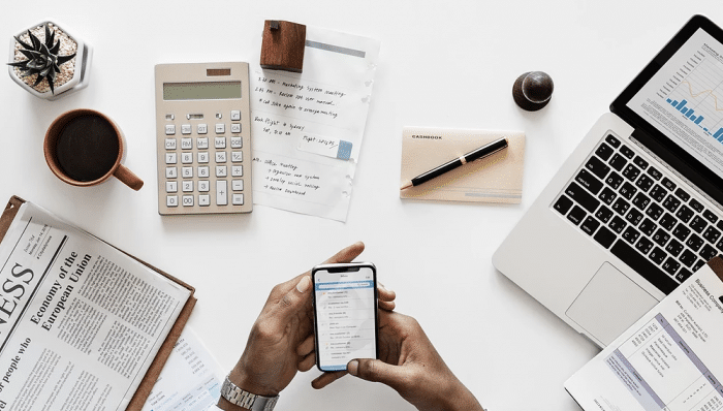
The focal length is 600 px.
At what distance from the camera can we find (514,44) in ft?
3.29

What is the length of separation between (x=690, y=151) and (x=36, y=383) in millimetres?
1075

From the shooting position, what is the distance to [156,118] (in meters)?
0.98

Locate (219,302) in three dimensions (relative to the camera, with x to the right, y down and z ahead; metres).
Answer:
(-0.23, 0.16, 0.97)

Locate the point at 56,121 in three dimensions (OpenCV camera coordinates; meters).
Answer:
(-0.46, -0.13, 0.91)

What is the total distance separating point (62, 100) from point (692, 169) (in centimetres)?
99

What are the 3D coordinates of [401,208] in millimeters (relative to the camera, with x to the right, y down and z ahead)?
(65, 5, 984)

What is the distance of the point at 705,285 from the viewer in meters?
0.91

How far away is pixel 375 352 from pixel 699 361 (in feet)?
1.65

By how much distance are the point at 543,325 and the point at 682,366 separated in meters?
0.21

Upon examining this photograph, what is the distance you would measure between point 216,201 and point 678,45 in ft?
2.34

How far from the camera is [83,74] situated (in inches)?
38.0

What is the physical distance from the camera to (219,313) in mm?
970

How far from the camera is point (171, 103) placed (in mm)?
974

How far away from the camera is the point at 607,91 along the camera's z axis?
3.27 ft

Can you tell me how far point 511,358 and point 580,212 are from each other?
258mm

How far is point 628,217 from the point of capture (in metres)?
0.93

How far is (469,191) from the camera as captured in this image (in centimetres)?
98
